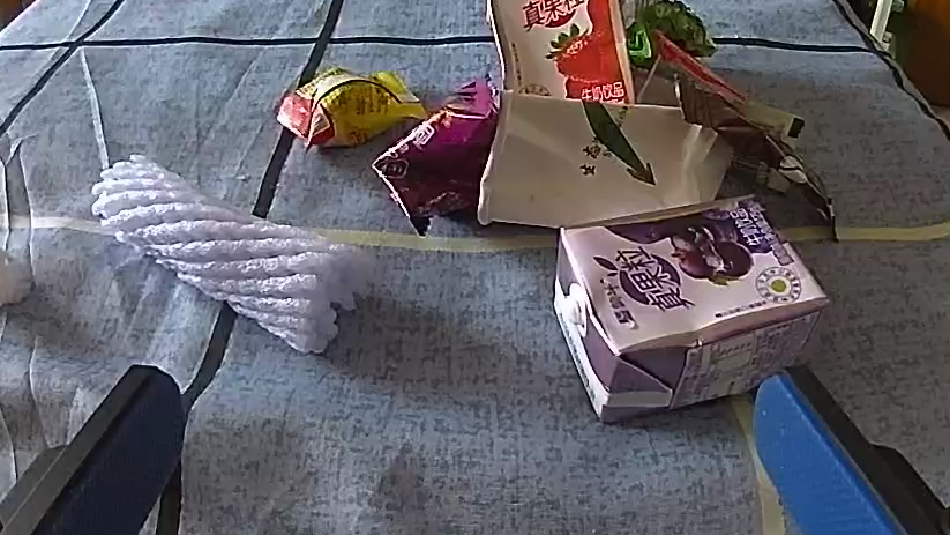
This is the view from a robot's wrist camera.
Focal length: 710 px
Can you estimate how wide the purple snack wrapper actually is? Say it as you would aloud.
Three centimetres.
How long is the purple snack wrapper, measured along its longest visible side? Say it as you would aloud.
Four centimetres.
Find the distance between the purple snack wrapper and the camera. Say it as you would aloud.
Twenty-five centimetres.
How far into the scene is the strawberry milk carton at (553, 13), counting from the camera? Say it as you would aloud.
Twenty-seven centimetres.
